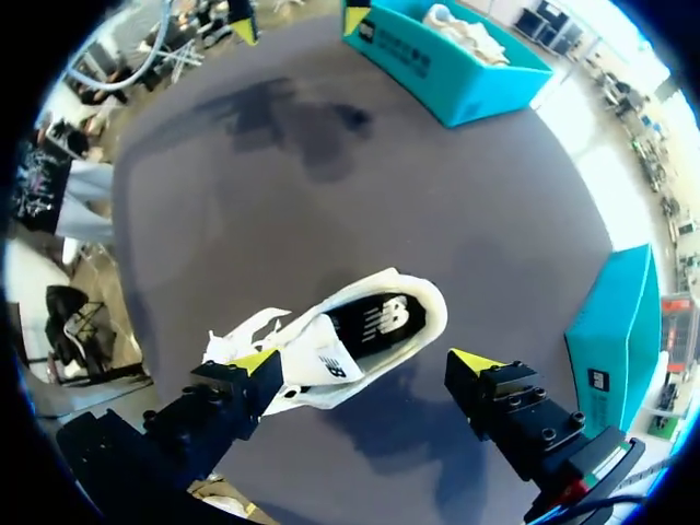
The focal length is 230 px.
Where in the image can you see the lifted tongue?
[318,366]

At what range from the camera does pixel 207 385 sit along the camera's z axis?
64mm

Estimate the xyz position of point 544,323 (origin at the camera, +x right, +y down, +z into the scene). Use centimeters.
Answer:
(28.8, 8.7, 28.2)

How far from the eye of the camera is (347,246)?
274 millimetres

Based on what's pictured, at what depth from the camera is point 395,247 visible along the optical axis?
278 millimetres

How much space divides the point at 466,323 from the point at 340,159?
10.85 inches

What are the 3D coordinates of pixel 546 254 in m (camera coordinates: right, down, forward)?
(0.301, -0.025, 0.297)

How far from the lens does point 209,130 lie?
283 millimetres

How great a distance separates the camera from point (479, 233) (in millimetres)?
290

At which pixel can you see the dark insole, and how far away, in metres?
(377, 322), 0.230 metres

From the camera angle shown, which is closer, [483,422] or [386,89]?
[483,422]

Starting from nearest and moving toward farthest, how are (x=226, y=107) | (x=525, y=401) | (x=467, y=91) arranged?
(x=525, y=401) < (x=467, y=91) < (x=226, y=107)

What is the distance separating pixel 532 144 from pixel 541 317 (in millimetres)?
341

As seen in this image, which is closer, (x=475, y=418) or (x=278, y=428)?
(x=475, y=418)

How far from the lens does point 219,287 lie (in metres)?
0.257

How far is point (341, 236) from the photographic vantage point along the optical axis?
276 millimetres

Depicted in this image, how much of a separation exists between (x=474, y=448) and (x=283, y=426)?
29.1cm

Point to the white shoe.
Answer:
(410, 289)

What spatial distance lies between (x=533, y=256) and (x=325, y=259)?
31.3 cm

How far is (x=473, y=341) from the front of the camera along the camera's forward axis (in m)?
0.271
